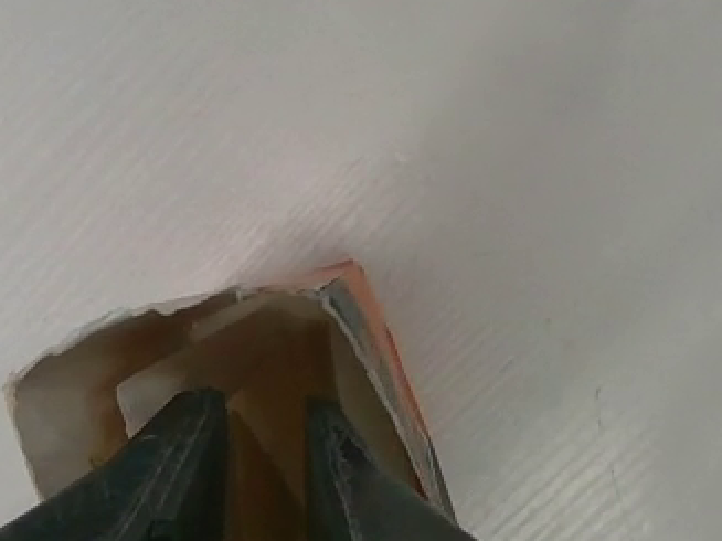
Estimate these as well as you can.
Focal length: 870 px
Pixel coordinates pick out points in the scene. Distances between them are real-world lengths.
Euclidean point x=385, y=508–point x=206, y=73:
8 inches
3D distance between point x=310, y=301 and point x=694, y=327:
6 inches
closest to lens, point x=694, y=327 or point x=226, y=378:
point x=226, y=378
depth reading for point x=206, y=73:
10 inches
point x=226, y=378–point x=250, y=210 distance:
5 inches
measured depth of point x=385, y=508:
4 inches
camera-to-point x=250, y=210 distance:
10 inches
